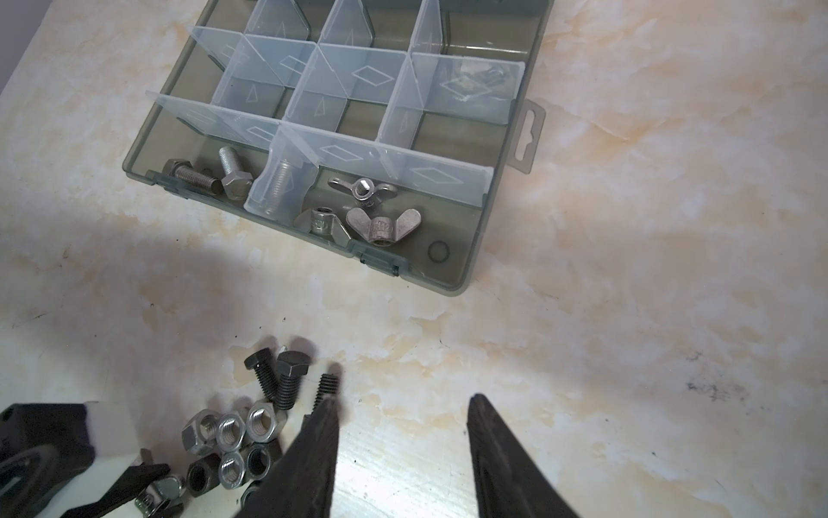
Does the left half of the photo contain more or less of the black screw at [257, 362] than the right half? More
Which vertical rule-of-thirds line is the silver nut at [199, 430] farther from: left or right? Right
